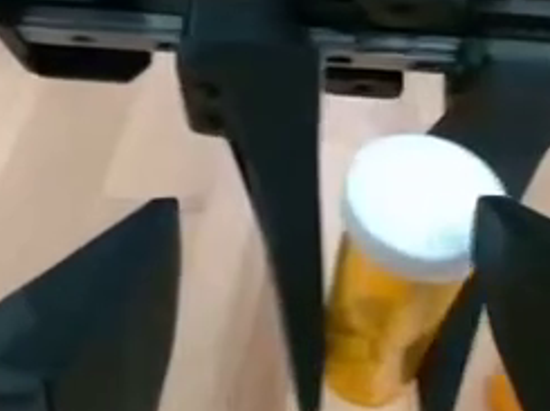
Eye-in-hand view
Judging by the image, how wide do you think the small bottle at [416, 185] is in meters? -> 0.021 m
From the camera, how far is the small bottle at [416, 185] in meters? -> 0.123 m
